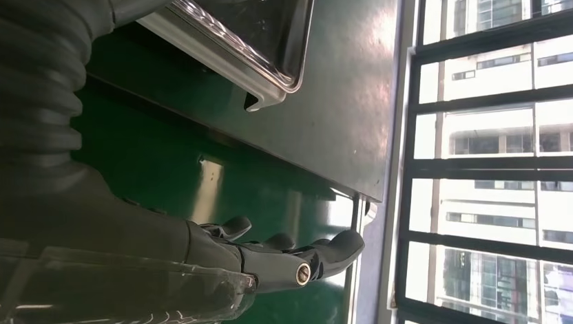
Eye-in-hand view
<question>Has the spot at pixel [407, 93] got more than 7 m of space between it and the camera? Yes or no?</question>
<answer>no</answer>
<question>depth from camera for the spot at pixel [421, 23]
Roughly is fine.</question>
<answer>3.0 m</answer>
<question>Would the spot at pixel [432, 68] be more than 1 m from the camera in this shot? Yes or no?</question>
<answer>yes</answer>
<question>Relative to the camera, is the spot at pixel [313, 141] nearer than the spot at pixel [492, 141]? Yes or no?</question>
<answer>yes</answer>
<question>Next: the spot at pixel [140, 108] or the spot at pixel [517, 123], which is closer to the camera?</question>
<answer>the spot at pixel [140, 108]</answer>
